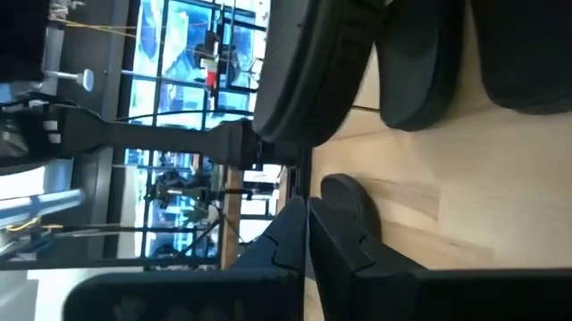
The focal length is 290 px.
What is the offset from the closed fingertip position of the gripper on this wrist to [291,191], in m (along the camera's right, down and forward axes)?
(0.003, 0.041, 0.455)

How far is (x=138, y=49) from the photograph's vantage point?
405.6cm

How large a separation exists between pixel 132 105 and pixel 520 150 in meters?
4.60

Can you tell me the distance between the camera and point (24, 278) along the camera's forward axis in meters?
2.90

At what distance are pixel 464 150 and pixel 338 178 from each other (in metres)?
0.16

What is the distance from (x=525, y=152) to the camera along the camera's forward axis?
0.622 feet

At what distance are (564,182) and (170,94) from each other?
4.48m

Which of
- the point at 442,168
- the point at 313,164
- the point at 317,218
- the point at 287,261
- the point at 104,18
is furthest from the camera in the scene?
the point at 104,18

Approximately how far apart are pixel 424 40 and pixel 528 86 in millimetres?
98

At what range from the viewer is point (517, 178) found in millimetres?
192

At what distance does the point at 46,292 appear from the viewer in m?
3.00

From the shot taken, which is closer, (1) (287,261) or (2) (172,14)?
(1) (287,261)

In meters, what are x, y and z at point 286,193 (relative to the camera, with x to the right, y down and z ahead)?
(0.003, 0.067, 0.587)

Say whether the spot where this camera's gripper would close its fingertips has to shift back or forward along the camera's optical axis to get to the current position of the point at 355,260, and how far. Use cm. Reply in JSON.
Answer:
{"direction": "back", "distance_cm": 4.8}

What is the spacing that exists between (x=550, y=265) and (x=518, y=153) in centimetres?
7.1

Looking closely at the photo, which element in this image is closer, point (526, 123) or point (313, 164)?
point (526, 123)

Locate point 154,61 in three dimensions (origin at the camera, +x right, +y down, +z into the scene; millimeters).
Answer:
(-1861, -1408, 4086)

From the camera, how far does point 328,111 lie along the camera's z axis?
0.19 m

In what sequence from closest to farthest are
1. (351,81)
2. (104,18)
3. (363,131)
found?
(351,81), (363,131), (104,18)

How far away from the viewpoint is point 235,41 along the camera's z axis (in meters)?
4.07

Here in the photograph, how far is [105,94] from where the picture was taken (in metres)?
3.97

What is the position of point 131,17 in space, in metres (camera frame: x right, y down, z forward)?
(-2.156, -2.023, 4.029)

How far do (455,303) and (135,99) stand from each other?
4664mm

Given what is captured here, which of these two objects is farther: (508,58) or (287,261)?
(508,58)

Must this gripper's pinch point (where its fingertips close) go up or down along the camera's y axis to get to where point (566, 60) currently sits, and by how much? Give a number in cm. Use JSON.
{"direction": "up", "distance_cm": 7.3}

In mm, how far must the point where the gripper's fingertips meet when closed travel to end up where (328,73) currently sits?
96

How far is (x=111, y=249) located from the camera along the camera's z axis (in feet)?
10.49
